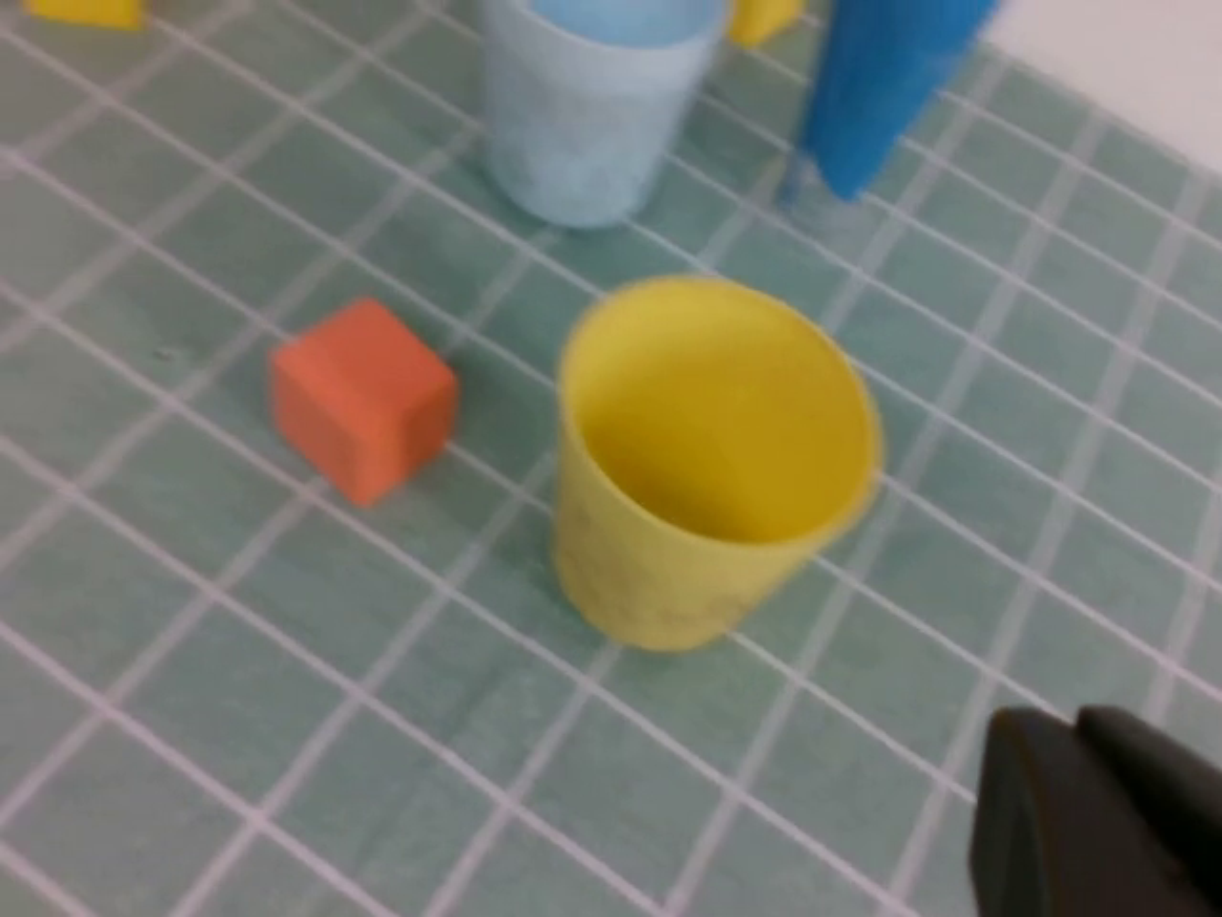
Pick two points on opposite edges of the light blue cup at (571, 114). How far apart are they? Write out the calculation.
Actual size ≈ 6.7 cm
Edge pixels: (485, 114), (684, 114)
Apparent size = 684 - 485 = 199 px
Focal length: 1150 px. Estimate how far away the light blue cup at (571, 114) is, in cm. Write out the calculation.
Distance from the camera = focal length · actual size / apparent size = 1150 · 6.7 / 199 = 38.7 cm
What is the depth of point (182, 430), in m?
0.35
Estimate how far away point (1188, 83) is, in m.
0.52
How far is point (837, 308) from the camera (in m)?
0.43
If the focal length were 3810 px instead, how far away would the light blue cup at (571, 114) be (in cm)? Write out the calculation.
Distance from the camera = focal length · actual size / apparent size = 3810 · 6.7 / 199 = 128.3 cm
